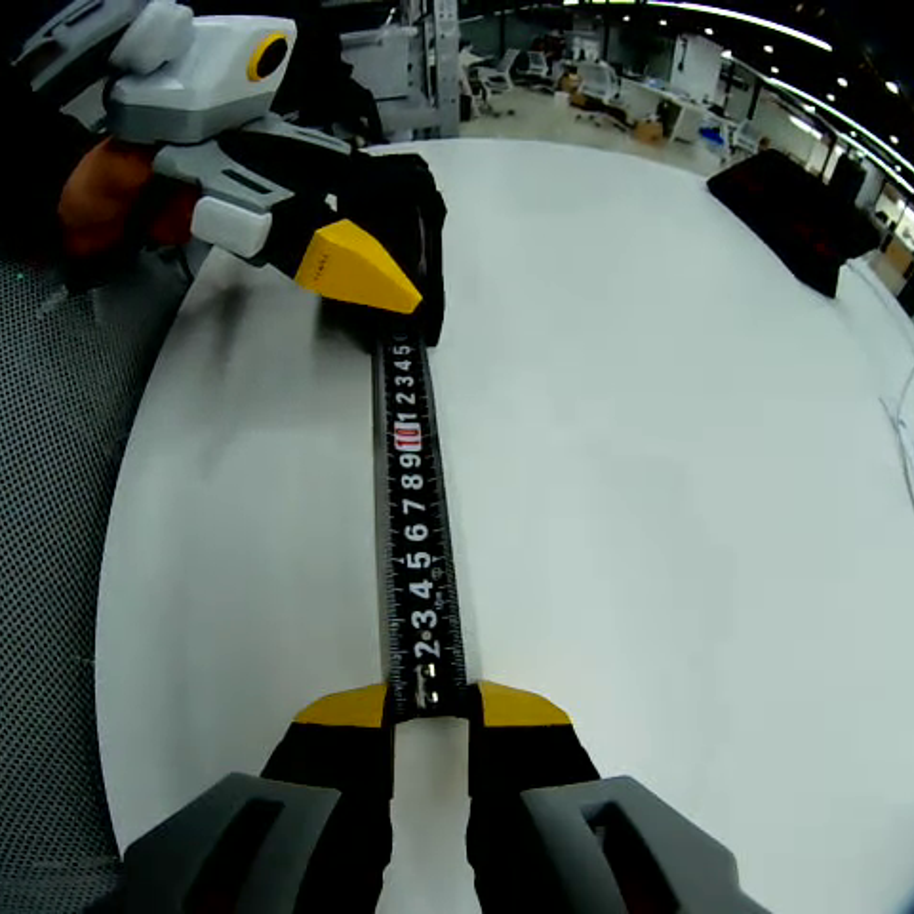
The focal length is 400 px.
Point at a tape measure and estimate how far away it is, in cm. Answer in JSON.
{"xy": [425, 661], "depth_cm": 10.9}
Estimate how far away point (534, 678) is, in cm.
12.2
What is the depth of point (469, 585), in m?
0.14
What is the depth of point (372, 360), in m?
0.19
